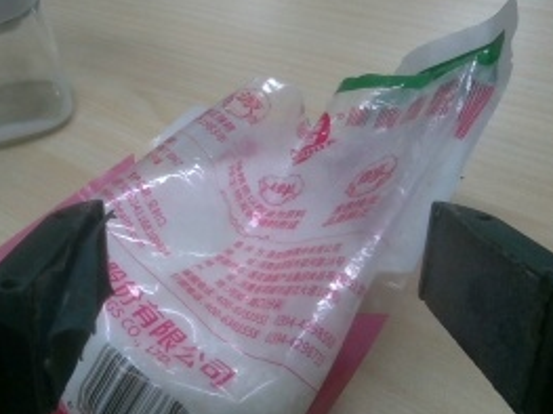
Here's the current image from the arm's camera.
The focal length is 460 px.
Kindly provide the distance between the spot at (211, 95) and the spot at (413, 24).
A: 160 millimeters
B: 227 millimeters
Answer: A
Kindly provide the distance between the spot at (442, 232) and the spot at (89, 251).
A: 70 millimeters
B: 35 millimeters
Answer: A
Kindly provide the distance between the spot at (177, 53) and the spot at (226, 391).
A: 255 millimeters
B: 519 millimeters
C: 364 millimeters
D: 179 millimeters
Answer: A
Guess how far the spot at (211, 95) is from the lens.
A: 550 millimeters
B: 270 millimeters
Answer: B
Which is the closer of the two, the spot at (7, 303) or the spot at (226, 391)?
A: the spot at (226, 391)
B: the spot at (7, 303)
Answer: B
